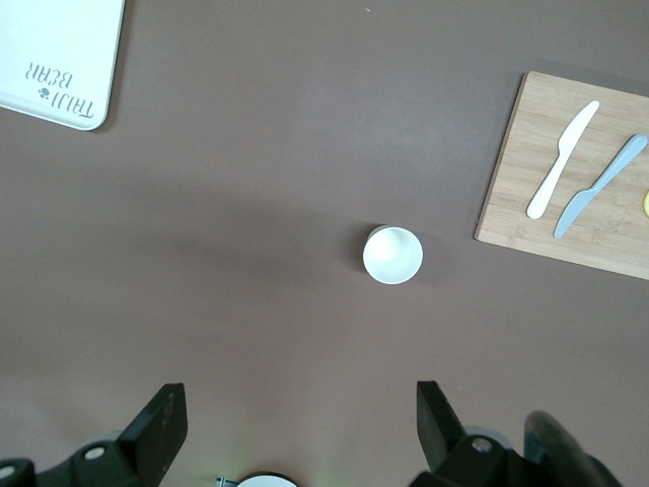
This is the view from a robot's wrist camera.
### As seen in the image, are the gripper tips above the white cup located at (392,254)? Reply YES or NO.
NO

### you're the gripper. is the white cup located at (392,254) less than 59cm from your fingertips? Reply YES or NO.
YES

